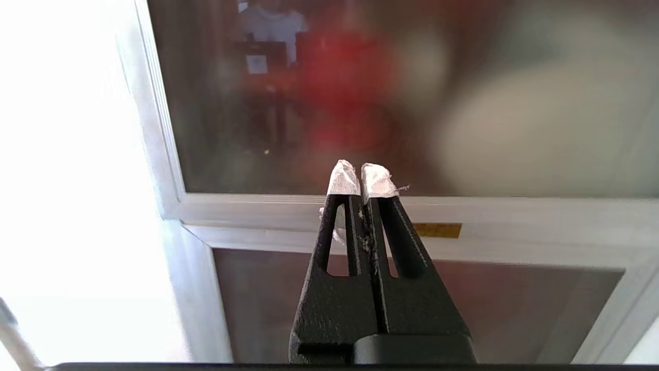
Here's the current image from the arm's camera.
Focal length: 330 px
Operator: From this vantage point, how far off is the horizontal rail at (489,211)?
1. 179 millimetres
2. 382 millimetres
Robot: 2. 382 millimetres
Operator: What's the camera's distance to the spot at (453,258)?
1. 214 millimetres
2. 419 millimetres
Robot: 2. 419 millimetres
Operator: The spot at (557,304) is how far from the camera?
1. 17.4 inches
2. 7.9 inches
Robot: 1. 17.4 inches
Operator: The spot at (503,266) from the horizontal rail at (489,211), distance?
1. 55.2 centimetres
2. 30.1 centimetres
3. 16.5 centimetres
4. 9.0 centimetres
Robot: 4. 9.0 centimetres
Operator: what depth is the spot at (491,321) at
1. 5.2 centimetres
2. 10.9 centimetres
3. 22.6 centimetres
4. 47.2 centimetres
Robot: 4. 47.2 centimetres
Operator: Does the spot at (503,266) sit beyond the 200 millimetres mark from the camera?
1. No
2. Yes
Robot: 2. Yes
